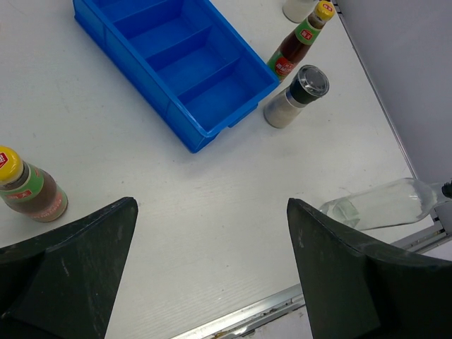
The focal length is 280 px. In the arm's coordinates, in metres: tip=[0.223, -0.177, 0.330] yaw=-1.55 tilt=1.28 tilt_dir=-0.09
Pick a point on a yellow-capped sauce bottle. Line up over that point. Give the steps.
Yellow-capped sauce bottle: pixel (32, 193)
Spot straight below the gripper: (142, 253)
Error right in the image ≈ -0.130 m
Error up in the image ≈ 0.042 m
Image right, in the arm's axes = (cos(yaw), sin(yaw)) = (cos(-1.55), sin(-1.55)) = (0.021, -1.000)
Image up, in the arm's axes = (-sin(yaw), cos(yaw)) = (1.000, 0.021)
Move = error right × image right + error up × image up = -0.130 × (0.021, -1.000) + 0.042 × (1.000, 0.021) = (0.039, 0.131) m
New position = tip + move = (0.223, -0.177) + (0.039, 0.131) = (0.262, -0.046) m
Length of the move = √(0.039² + 0.131²) = 0.137 m
Lined up before moving (within 0.02 m)? 0.137 ≥ 0.02, so no
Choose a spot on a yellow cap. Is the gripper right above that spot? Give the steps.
Yellow cap: pixel (11, 164)
Spot straight below the gripper: (142, 253)
Error right in the image ≈ -0.137 m
Error up in the image ≈ 0.052 m
Image right, in the arm's axes = (cos(yaw), sin(yaw)) = (cos(-1.55), sin(-1.55)) = (0.021, -1.000)
Image up, in the arm's axes = (-sin(yaw), cos(yaw)) = (1.000, 0.021)
Move = error right × image right + error up × image up = -0.137 × (0.021, -1.000) + 0.052 × (1.000, 0.021) = (0.049, 0.138) m
New position = tip + move = (0.223, -0.177) + (0.049, 0.138) = (0.272, -0.039) m
Length of the move = √(0.049² + 0.138²) = 0.146 m
Lined up (within 0.02 m)? 0.146 ≥ 0.02, so no
